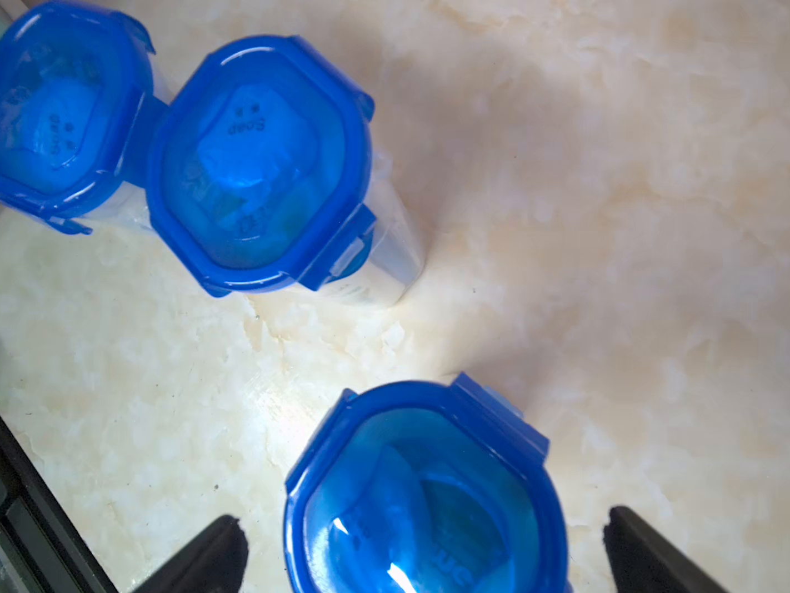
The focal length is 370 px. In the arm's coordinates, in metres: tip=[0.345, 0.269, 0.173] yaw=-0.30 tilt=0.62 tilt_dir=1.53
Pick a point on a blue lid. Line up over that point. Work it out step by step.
Blue lid: at (426, 589)
Spot straight below the gripper: (437, 508)
Error right in the picture: about -0.003 m
Error up in the picture: about -0.021 m
Picture right, in the arm's axes = (cos(yaw), sin(yaw)) = (cos(-0.30), sin(-0.30)) = (0.955, -0.296)
Picture up, in the arm's axes = (-sin(yaw), cos(yaw)) = (0.296, 0.955)
Move = error right * picture right + error up * picture up = -0.003 * (0.955, -0.296) + (-0.021) * (0.296, 0.955) = (-0.009, -0.019) m
Target = tip + move = (0.345, 0.269) + (-0.009, -0.019) = (0.336, 0.250) m
Distance to move = sqrt((-0.009)^2 + (-0.019)^2) = 0.021 m
Lined up before moving (within 0.02 m)? 0.021 >= 0.02, so no
